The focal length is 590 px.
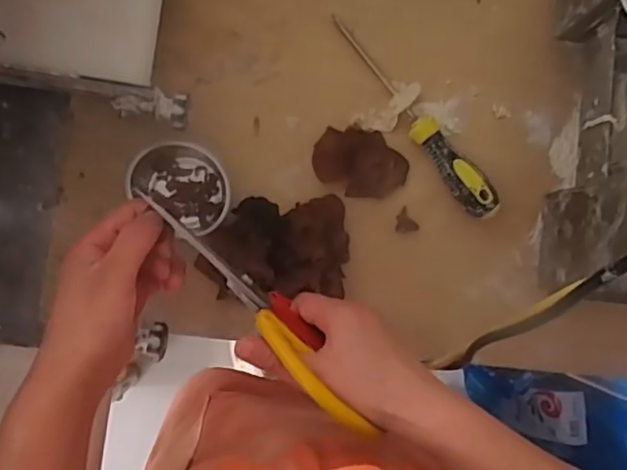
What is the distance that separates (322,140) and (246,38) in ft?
0.381

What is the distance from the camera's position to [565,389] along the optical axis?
42.48 inches

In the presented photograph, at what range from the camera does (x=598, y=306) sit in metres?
0.512

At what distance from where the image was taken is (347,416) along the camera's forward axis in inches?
13.69

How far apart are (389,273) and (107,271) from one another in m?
0.263

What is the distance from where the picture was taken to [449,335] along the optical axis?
1.718ft

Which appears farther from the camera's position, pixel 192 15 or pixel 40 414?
pixel 192 15

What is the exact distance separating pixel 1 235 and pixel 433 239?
1.308 feet

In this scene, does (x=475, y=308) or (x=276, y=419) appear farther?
(x=475, y=308)

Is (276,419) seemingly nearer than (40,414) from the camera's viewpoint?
No

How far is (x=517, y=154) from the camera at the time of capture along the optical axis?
1.763 feet

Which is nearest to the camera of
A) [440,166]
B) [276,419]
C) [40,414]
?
[40,414]

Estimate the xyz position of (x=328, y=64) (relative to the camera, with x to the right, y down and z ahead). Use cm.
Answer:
(1.4, -15.3, 52.8)

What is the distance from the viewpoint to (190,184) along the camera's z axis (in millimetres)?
521

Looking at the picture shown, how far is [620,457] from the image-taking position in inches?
38.65

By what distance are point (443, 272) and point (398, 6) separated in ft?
0.808

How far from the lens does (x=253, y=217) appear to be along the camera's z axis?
511mm

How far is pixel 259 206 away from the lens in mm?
518

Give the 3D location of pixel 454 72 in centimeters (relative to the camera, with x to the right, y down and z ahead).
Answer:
(12.8, -14.8, 53.4)

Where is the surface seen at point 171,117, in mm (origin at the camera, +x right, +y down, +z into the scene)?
(-110, -92, 465)

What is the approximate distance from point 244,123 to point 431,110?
0.554 feet

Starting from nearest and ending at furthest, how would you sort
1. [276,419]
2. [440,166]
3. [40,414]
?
1. [40,414]
2. [276,419]
3. [440,166]

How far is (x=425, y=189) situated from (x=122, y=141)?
269mm
